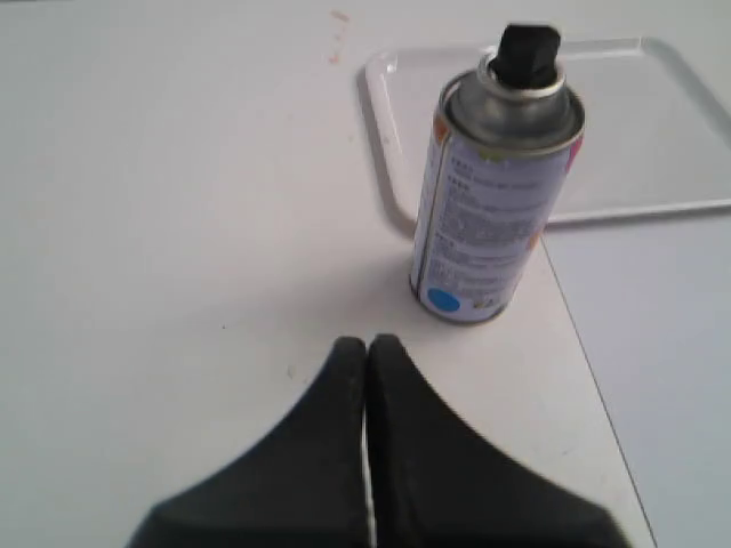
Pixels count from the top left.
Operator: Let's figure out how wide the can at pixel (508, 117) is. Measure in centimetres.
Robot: About 5.5 centimetres across.
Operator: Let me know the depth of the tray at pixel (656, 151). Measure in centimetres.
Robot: The depth is 39.9 centimetres.
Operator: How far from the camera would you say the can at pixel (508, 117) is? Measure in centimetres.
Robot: Roughly 20.8 centimetres.
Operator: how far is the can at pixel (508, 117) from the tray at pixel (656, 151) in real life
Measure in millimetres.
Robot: 244 millimetres
